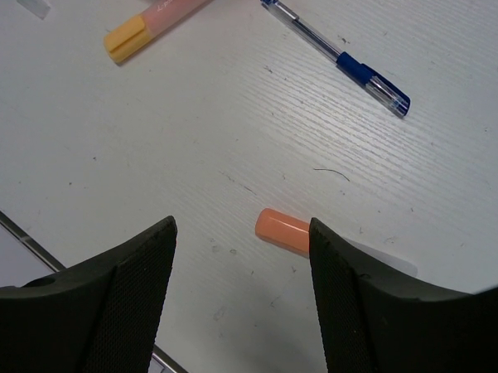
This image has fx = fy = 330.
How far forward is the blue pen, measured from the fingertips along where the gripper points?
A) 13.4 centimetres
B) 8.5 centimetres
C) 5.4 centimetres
A)
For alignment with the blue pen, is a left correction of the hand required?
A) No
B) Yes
A)
